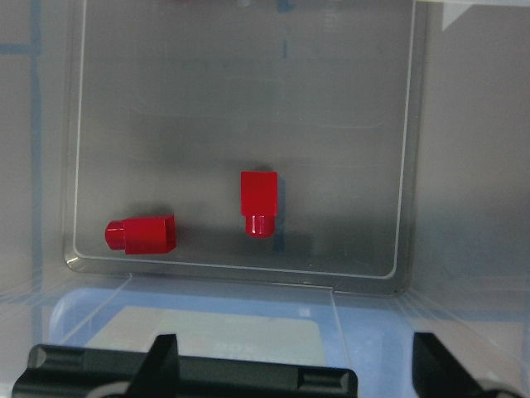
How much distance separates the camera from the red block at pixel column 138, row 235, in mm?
I'd estimate 316 mm.
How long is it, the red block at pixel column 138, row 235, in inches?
That's around 2.2 in.
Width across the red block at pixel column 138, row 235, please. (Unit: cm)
Close to 3.0 cm.
